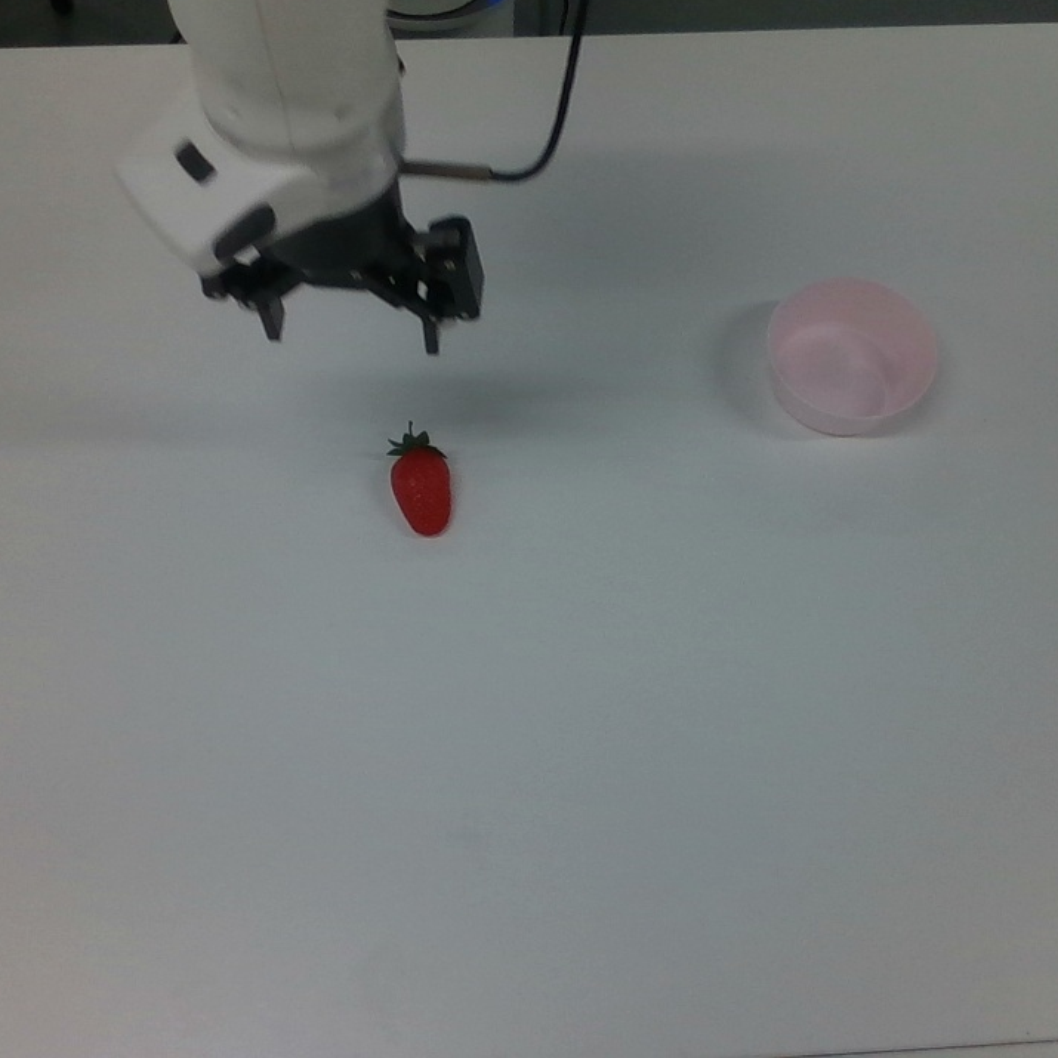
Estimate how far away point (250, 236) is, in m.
0.58
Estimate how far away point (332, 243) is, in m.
0.63
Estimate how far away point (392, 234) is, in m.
0.66
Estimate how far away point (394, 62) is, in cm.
57.0
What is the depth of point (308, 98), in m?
0.53
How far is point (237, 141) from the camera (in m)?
0.56
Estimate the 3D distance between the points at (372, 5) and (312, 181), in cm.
8.5
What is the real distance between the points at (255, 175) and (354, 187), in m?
0.05
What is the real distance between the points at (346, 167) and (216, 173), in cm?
5.6
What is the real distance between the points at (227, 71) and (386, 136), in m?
0.08
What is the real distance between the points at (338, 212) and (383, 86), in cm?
7.4
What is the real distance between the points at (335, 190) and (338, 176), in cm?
0.9
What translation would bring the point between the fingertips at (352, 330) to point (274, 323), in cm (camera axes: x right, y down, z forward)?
-4.4, -0.3, -1.1
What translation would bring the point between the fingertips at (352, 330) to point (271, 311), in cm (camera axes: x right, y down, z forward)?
-4.3, -0.7, -2.5
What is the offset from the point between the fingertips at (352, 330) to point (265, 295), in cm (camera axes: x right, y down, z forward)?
-4.1, -1.2, -5.0
